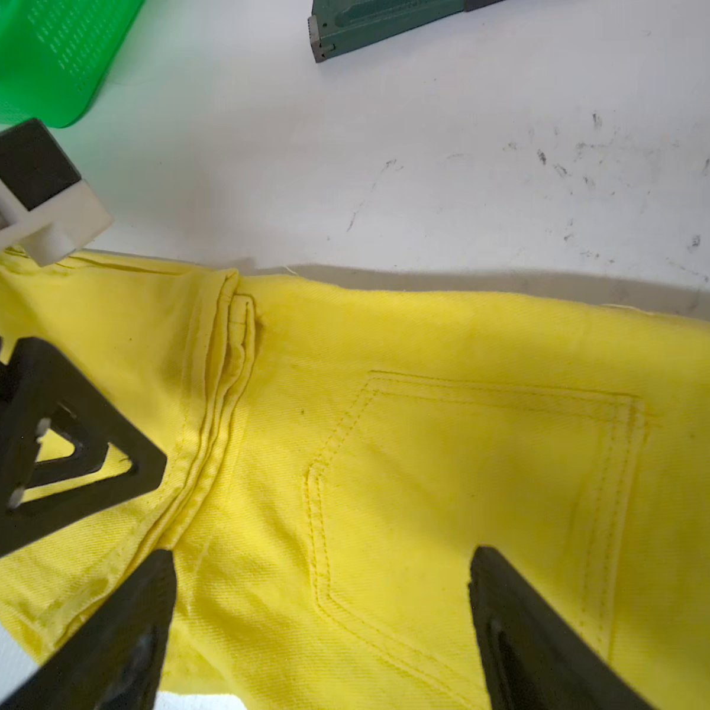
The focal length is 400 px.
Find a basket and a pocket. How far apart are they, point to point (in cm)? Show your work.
Basket: pixel (25, 55), depth ≈ 33.6 cm
Pocket: pixel (447, 467), depth ≈ 19.3 cm
Offset in the image plane ≈ 42.2 cm
Depth offset = 33.6 - 19.3 = 14.3 cm
Total distance = √(offset in the image plane² + depth offset²) = √(42.2² + 14.3²) = 44.6 cm
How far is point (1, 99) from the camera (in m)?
0.365
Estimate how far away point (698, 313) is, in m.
0.196
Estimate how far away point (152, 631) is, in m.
0.083
